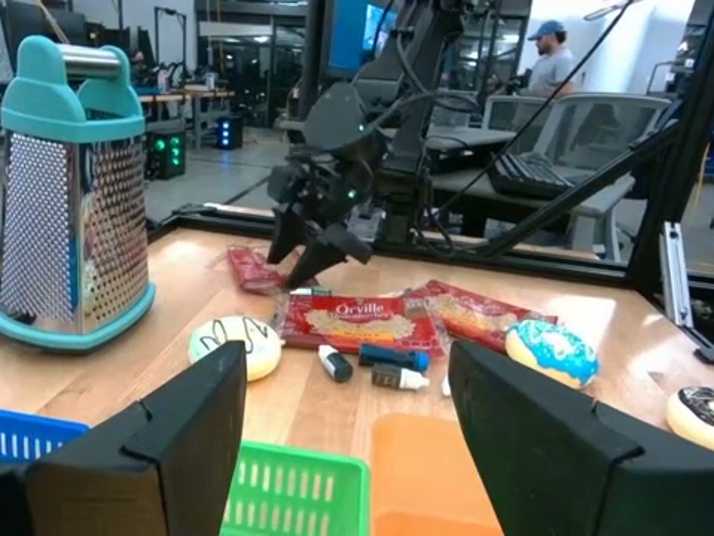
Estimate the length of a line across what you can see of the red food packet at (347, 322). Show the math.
True size ≈ 16.2 cm
Edges: (281, 319), (434, 327)
Apparent size = √((434 − 281)² + (327 − 319)²) = 153 px
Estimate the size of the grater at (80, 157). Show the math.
True size ≈ 25.3 cm
Edges: (67, 348), (88, 48)
Apparent size = √((88 − 67)² + (348 − 48)²) = 301 px
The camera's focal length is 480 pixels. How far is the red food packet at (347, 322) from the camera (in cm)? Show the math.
Distance from the camera = focal length × true size / apparent size = 480 × 16.2 / 153 = 50.8 cm
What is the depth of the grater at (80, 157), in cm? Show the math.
Distance from the camera = focal length × true size / apparent size = 480 × 25.3 / 301 = 40.3 cm
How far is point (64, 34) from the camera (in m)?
3.984
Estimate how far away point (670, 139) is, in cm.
63.0
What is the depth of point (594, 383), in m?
0.461
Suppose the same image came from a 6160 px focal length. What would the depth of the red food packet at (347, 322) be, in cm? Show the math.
Distance from the camera = focal length × true size / apparent size = 6160 × 16.2 / 153 = 652.2 cm
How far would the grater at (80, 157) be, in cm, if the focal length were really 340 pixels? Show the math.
Distance from the camera = focal length × true size / apparent size = 340 × 25.3 / 301 = 28.6 cm
